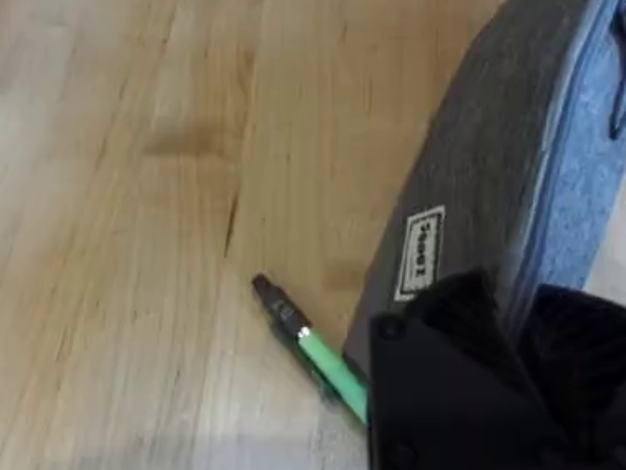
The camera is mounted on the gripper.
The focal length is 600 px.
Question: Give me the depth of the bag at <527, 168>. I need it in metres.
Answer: approx. 0.196 m

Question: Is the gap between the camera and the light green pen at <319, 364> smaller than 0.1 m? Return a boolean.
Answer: false

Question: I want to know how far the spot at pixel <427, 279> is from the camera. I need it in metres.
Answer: approx. 0.212 m

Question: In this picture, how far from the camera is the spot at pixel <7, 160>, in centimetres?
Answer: approx. 29.4 cm

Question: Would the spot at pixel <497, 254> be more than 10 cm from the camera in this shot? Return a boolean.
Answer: true

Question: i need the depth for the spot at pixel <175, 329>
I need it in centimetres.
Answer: approx. 26.1 cm

